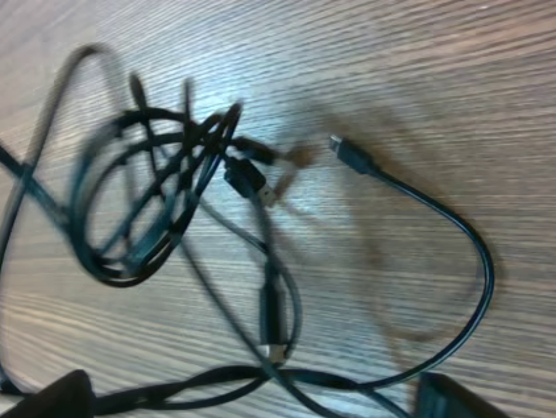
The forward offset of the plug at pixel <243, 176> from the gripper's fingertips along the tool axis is 15.0 centimetres.
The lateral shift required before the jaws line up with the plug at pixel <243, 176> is 1.0 centimetres to the left.
